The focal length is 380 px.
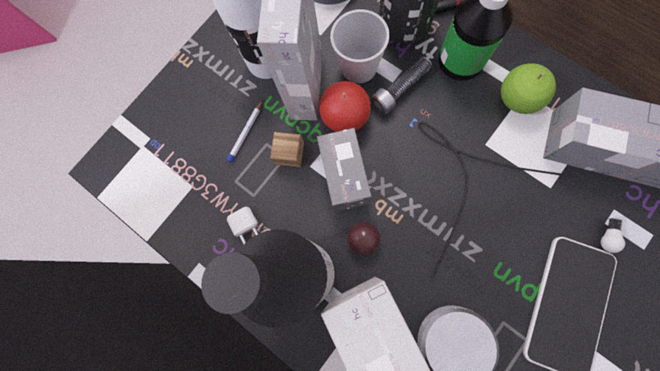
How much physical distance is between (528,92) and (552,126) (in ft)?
0.223

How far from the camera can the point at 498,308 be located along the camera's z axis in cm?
46.3

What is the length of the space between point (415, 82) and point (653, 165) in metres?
0.285

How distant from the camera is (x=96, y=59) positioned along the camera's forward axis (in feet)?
4.388

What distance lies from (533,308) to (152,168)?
523mm

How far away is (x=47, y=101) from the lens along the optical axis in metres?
1.316

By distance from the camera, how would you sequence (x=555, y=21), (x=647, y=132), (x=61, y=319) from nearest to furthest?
(x=647, y=132), (x=61, y=319), (x=555, y=21)

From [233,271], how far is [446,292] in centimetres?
34.7

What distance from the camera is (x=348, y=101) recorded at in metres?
0.467

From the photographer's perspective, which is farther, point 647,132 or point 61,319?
point 61,319

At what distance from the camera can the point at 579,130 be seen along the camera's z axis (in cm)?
43.0

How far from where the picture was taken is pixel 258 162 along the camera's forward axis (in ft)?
1.712

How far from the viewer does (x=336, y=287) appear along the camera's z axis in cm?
48.1

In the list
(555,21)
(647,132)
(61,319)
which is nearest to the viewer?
(647,132)

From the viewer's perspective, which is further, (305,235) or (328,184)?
(305,235)

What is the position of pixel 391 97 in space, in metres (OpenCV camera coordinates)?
(0.080, -0.114, 0.498)

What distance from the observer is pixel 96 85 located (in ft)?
4.319

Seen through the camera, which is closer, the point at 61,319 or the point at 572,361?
the point at 572,361

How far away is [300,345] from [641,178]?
46.3 cm

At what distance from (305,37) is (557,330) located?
1.424 feet

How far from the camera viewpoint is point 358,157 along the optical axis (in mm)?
458

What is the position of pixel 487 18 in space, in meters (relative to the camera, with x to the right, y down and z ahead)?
(0.170, -0.181, 0.416)

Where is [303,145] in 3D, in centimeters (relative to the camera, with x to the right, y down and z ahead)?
(-3.6, -5.5, 52.3)
